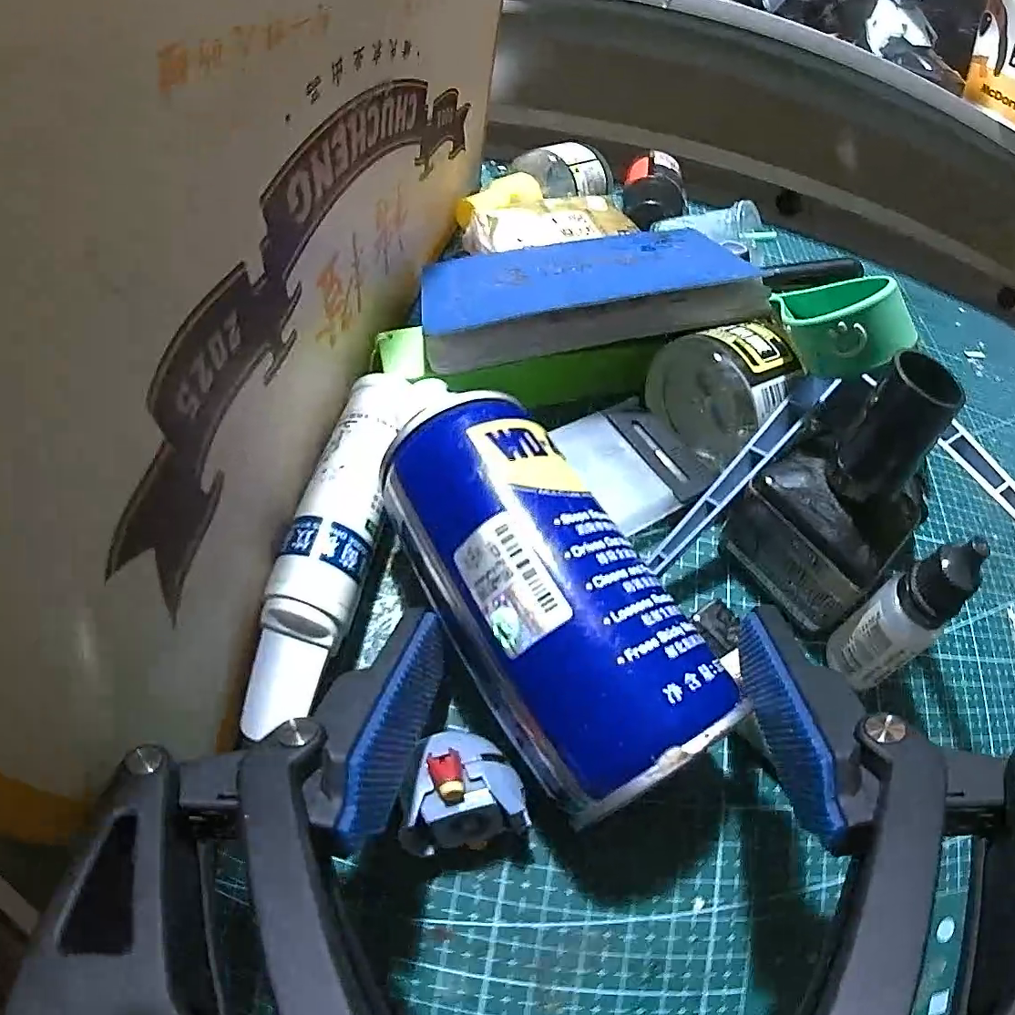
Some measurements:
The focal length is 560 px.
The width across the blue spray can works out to 41 mm.
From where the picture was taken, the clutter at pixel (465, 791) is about 94 mm away.
